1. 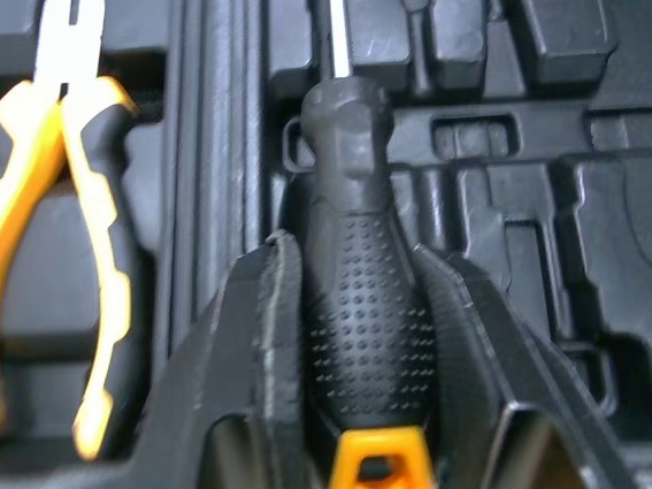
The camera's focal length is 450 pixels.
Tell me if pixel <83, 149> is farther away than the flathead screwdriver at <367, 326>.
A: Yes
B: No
A
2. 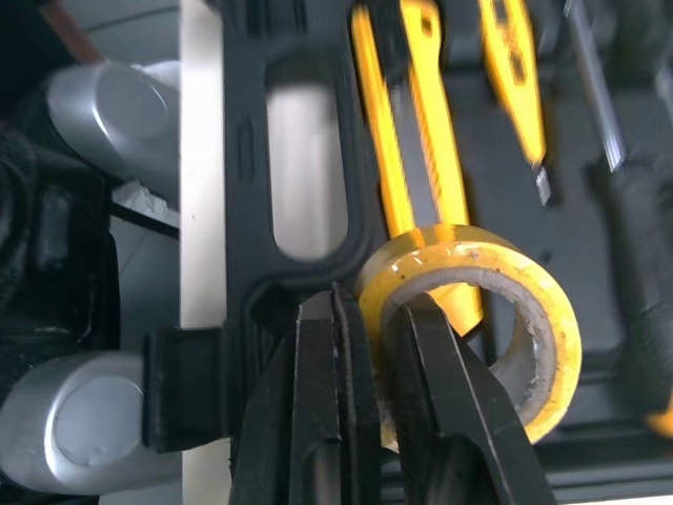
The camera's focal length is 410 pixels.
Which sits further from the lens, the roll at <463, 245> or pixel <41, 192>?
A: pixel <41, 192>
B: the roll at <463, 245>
A
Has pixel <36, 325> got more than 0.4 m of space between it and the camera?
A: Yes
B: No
B
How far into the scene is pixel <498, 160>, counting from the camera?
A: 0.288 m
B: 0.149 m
B
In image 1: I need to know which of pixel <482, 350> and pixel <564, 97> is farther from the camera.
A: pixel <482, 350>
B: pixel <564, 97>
B
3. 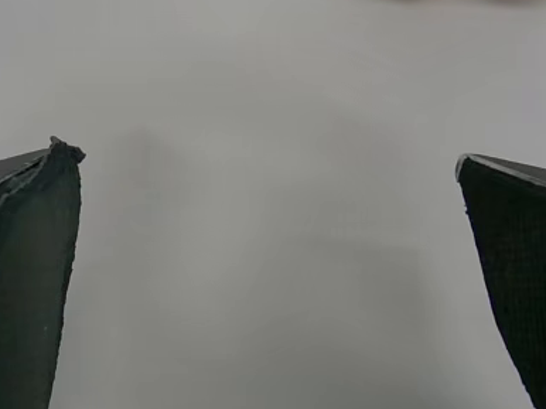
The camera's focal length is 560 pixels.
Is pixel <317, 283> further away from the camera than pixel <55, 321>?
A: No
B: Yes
B
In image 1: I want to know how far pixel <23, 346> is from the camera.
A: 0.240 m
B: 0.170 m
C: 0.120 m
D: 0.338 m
C
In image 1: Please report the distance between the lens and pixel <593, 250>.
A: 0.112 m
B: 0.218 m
A
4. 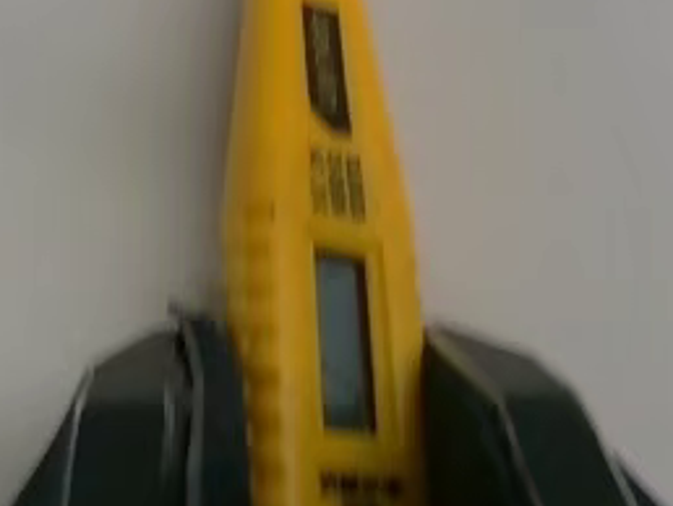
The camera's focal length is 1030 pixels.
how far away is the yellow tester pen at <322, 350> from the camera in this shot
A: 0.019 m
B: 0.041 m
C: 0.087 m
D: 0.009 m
C
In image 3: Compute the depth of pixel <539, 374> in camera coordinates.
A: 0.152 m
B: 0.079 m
B
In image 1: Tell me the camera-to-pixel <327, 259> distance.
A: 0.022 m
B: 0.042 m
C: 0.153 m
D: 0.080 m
D
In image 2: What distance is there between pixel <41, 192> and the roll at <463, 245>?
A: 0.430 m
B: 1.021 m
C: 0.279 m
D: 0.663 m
C
